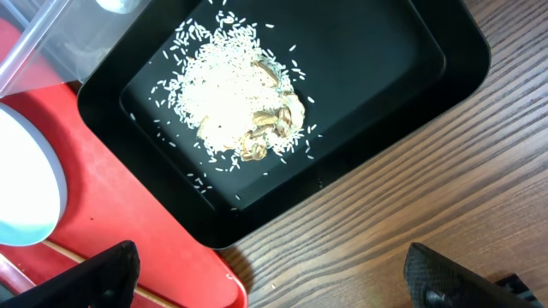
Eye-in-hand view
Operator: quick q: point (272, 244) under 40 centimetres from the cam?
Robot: Yes.
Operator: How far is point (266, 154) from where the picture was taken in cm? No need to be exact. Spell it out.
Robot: Twenty-six centimetres.
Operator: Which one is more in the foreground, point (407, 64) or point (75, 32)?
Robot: Point (75, 32).
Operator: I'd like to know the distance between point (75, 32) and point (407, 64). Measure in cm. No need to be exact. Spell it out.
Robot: Twenty-four centimetres.
